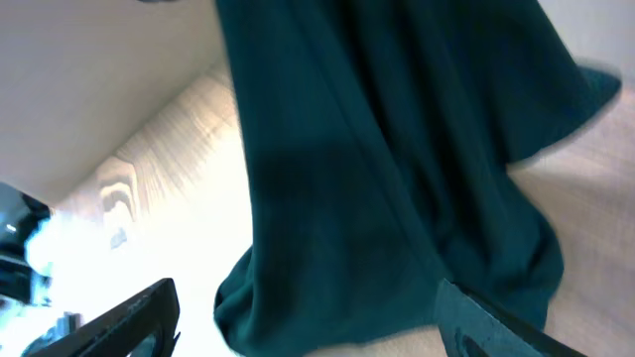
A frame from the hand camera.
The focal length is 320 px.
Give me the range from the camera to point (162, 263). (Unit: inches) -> approximately 19.8 inches
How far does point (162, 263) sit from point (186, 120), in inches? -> approximately 13.8 inches
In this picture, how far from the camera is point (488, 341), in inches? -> approximately 2.8 inches
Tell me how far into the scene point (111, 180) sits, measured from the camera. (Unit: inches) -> approximately 28.4 inches
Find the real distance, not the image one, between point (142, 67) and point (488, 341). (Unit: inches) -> approximately 33.3 inches
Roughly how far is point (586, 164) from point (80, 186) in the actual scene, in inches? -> approximately 37.3 inches
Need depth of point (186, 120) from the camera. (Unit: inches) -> approximately 28.6 inches
